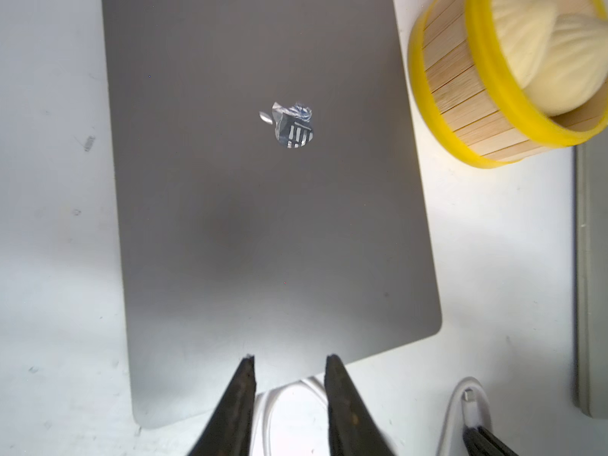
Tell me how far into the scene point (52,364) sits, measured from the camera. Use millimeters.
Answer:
124 mm
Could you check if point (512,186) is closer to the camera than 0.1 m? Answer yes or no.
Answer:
No
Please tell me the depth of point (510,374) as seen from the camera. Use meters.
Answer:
0.247 m
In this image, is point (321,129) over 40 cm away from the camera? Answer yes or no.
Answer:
No
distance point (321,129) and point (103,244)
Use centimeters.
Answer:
15.2 cm
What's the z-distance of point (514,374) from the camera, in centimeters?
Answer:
25.0 cm
